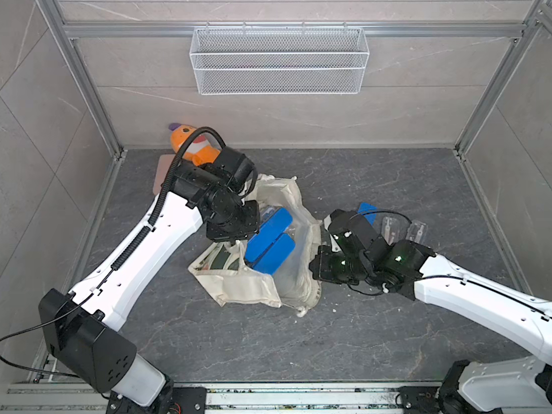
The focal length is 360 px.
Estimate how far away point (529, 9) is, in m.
0.910
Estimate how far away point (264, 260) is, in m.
0.901
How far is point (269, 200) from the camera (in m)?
0.985
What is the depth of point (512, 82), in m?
1.040
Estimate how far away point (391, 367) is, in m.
0.806
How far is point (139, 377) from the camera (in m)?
0.570
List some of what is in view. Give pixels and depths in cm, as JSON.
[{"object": "white wire mesh basket", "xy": [222, 67], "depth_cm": 95.4}]
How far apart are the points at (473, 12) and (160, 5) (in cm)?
78.5
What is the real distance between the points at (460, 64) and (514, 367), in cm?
79.8
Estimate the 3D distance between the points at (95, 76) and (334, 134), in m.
0.765
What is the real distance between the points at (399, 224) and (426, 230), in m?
0.073
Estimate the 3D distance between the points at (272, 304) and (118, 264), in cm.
36.3
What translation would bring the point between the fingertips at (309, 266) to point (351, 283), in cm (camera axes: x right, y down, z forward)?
7.5, 1.6, -7.5
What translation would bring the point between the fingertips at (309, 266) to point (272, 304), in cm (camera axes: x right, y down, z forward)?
-8.3, 5.8, -7.5
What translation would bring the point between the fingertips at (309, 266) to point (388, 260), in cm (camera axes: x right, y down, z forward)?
10.2, -6.3, -22.6
